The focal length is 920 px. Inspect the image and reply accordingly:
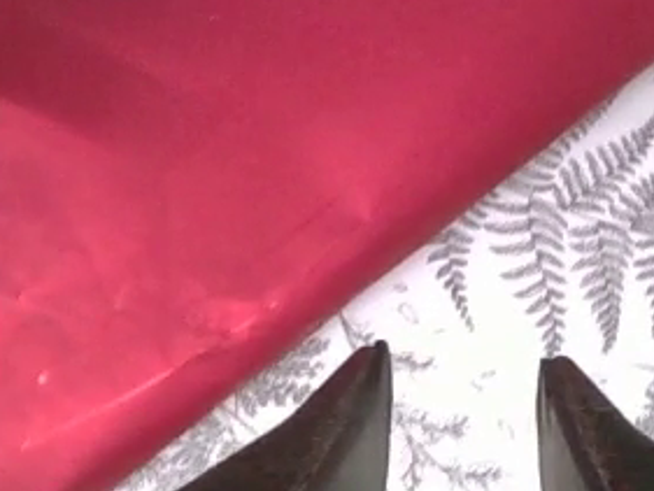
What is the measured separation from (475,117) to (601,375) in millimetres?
99

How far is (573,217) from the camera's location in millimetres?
305

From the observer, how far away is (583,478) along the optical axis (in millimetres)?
89

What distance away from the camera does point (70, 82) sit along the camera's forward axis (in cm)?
29.5

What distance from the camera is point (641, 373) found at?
299 mm

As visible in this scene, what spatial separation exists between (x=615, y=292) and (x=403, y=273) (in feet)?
0.239

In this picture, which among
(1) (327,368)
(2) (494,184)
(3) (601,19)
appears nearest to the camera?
(3) (601,19)

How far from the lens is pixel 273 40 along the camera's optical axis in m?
0.288

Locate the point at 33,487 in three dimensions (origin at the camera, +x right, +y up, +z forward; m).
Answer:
(-0.092, -0.077, 0.308)

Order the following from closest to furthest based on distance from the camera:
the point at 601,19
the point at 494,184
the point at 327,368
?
the point at 601,19, the point at 494,184, the point at 327,368

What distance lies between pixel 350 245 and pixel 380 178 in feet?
0.076

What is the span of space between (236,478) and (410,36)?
20.9 cm

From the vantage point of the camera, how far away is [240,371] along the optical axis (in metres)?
0.303

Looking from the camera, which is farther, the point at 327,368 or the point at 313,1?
the point at 327,368

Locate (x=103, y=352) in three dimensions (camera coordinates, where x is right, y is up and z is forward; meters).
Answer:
(-0.068, -0.034, 0.300)

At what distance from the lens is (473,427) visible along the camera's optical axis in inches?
12.12

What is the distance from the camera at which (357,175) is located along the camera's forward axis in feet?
0.940

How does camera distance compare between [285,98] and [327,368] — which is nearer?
[285,98]

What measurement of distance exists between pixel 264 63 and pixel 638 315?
148 millimetres

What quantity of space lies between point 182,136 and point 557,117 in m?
0.117

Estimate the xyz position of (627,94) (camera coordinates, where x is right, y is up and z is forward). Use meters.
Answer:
(0.103, 0.052, 0.304)

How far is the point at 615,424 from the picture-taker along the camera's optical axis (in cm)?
10.6

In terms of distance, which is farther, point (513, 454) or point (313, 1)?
point (513, 454)
